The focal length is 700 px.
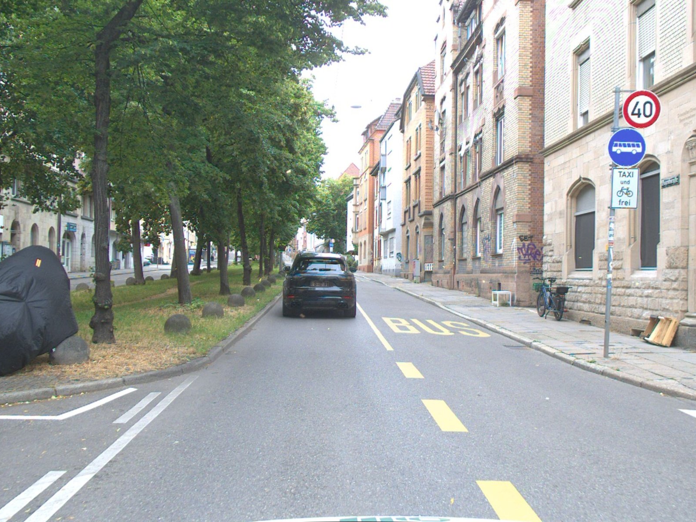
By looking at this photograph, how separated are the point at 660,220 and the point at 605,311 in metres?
2.97

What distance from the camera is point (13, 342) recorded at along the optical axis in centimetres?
816

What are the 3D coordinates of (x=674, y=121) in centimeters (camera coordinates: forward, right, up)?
(1351, 632, 258)

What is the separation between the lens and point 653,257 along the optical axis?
14.7m

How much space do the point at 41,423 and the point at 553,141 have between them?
17.3 meters

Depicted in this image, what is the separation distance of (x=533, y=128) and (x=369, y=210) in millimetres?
53500

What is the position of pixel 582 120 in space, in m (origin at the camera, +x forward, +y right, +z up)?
(18.84, 6.33, 3.61)

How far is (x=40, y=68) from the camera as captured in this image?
1028 cm

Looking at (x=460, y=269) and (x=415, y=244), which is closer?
(x=460, y=269)

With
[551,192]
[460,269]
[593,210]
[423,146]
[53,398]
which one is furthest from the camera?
[423,146]

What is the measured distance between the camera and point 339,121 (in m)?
47.9

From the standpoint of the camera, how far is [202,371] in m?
9.61

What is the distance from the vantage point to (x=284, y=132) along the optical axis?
22.9 metres

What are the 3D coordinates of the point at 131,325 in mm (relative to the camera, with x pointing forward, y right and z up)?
(13034, -4004, -1135)

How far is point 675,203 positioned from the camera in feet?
44.0

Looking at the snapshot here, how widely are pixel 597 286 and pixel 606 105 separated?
13.7ft

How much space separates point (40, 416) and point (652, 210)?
1257 centimetres

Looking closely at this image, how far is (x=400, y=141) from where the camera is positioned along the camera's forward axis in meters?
57.8

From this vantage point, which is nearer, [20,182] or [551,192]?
[20,182]

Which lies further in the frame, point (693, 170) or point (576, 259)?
point (576, 259)

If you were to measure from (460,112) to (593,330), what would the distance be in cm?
2165

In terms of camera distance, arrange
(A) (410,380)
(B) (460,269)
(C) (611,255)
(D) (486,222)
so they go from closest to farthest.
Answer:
(A) (410,380) → (C) (611,255) → (D) (486,222) → (B) (460,269)

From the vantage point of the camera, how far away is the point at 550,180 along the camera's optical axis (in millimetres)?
20736
